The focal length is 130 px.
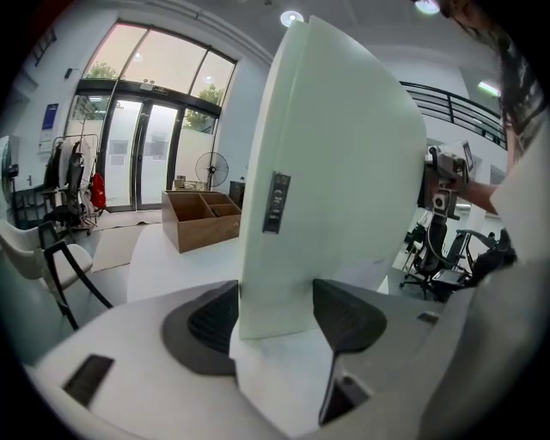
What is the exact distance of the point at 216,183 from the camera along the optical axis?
292.9cm

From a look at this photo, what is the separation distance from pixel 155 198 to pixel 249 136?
9.377 feet

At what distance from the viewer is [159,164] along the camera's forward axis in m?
2.084

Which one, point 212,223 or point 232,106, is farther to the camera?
point 232,106

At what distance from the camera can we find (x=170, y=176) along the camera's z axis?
233.3 cm

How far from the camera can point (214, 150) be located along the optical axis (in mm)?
2843

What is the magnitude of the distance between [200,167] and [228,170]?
654 millimetres

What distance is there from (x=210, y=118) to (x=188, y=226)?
12.069 feet

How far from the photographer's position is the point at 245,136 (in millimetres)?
3173

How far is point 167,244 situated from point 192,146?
3290 millimetres

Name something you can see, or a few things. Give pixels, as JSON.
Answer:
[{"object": "slab", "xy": [335, 155]}]

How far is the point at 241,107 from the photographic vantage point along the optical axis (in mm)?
2775

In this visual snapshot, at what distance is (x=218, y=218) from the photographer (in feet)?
0.987

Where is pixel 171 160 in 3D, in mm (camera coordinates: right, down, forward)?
(-2264, -1237, 2234)

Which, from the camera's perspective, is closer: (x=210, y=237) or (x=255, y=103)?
(x=210, y=237)

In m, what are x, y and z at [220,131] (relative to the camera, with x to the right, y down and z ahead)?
(-1.327, -2.057, 2.654)

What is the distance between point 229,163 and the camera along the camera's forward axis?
10.197 ft

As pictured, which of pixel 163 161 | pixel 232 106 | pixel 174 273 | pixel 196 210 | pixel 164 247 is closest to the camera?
pixel 174 273
